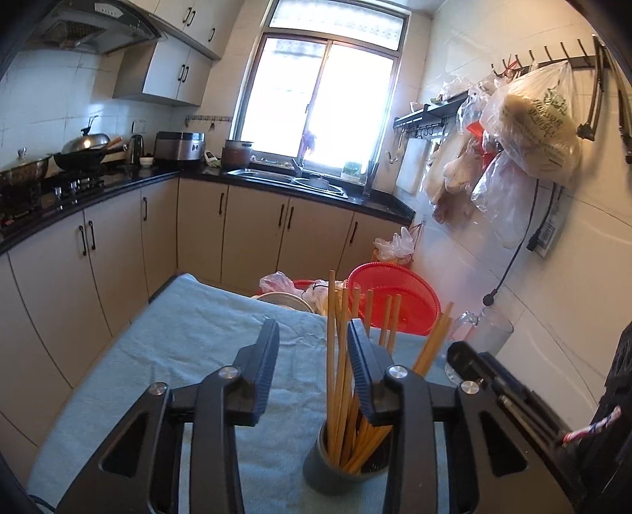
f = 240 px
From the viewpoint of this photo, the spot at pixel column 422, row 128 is one hundred twenty-four centimetres away.
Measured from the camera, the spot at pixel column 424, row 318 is seventy-six centimetres away.
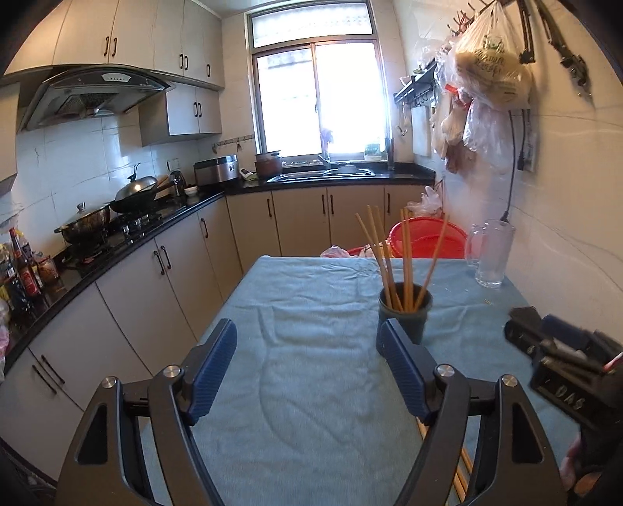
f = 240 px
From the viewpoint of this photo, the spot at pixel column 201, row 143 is one hundred ninety-two centimetres away.
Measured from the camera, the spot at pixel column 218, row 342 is nine centimetres away.
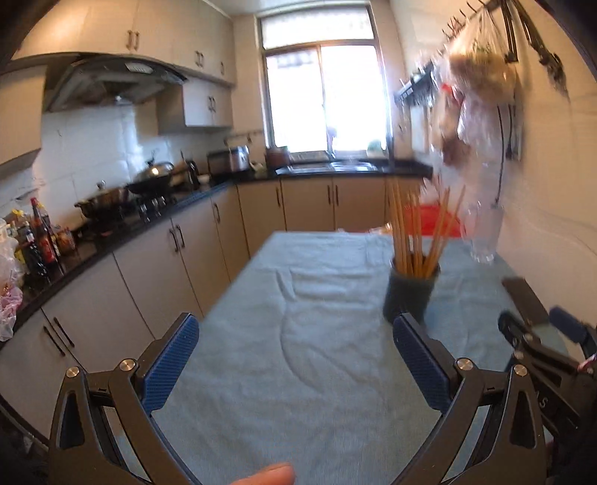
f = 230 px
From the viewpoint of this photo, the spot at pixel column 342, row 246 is sixty-one centimetres away.
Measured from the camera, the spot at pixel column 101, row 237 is seventy-one centimetres away.
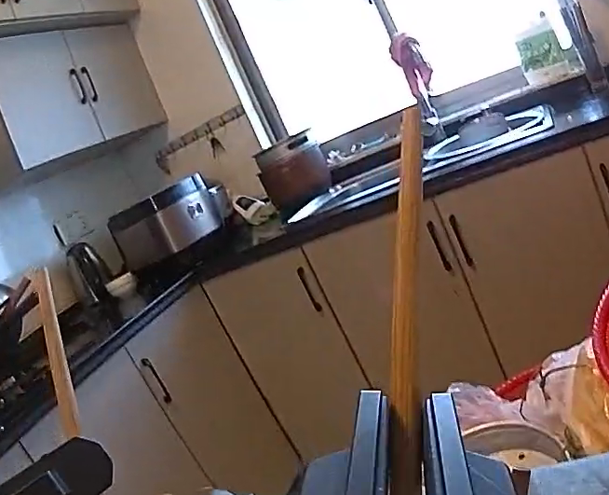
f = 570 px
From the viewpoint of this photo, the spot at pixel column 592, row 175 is one hundred twelve centimetres away.
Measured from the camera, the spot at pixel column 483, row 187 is one hundred twenty-three centimetres away.
